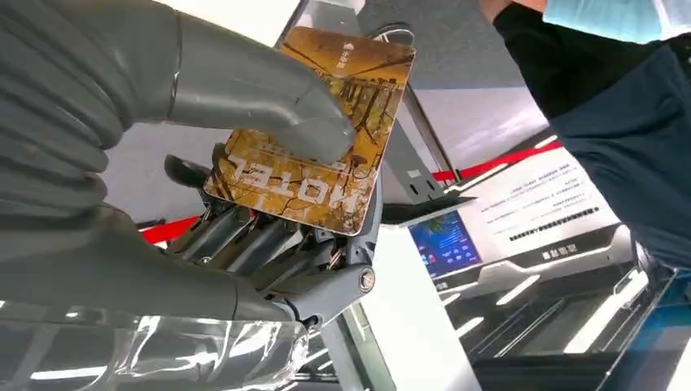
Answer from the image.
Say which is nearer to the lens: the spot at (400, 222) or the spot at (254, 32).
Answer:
the spot at (254, 32)
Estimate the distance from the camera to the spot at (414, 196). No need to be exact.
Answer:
106 centimetres
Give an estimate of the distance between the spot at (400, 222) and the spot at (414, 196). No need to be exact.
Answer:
12 centimetres
